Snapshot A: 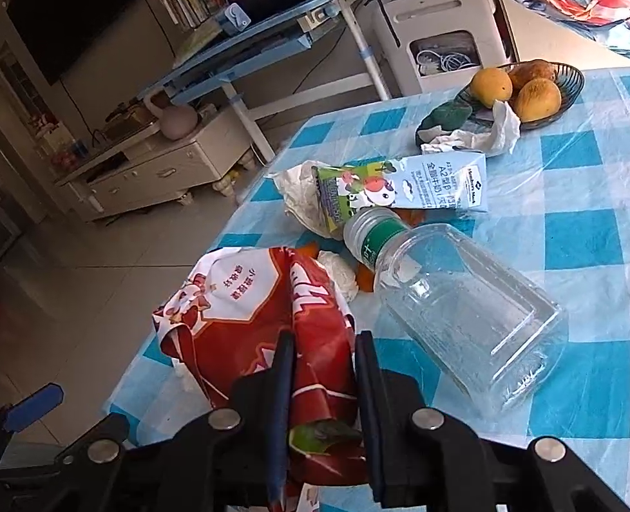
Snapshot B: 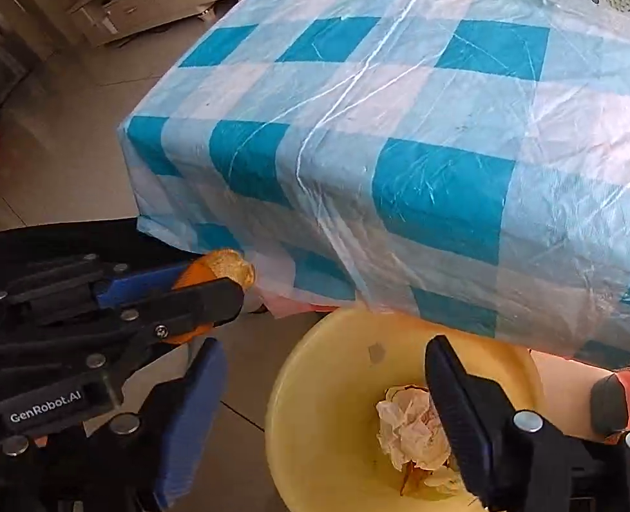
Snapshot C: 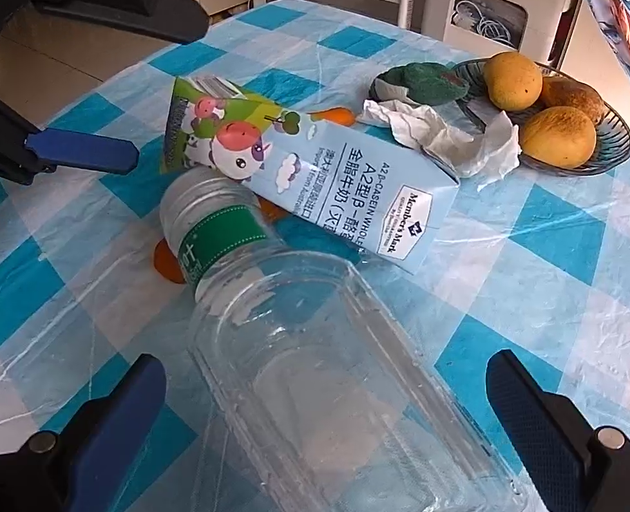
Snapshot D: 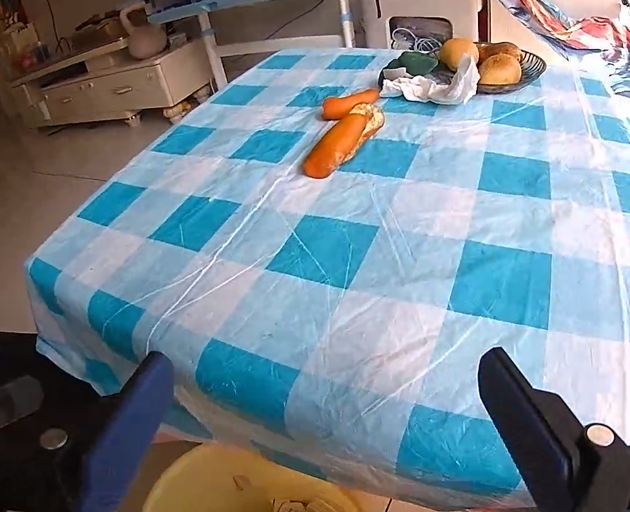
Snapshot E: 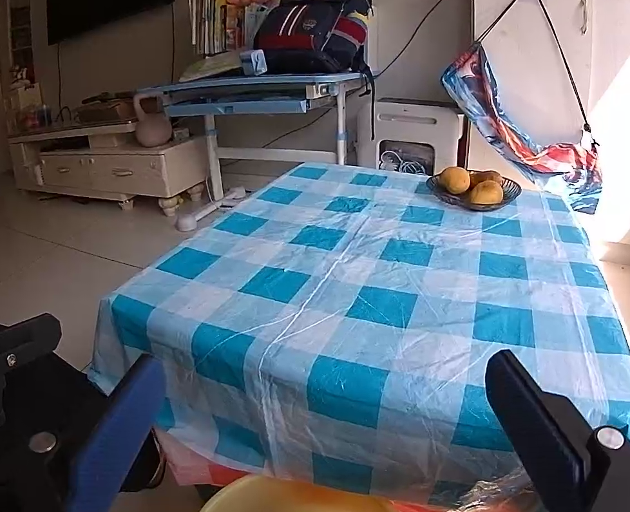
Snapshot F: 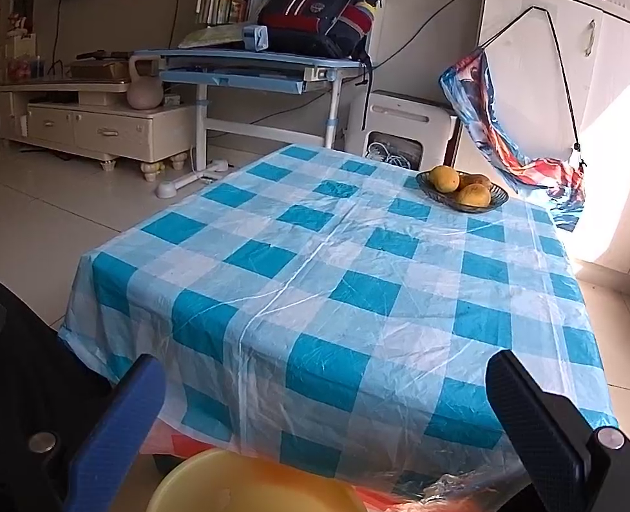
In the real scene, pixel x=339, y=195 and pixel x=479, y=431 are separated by 39.1 cm, point to point.
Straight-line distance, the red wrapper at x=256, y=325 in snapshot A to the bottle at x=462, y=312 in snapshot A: 9.8 cm.
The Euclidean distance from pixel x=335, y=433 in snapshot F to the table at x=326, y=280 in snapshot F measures 14.2 cm.
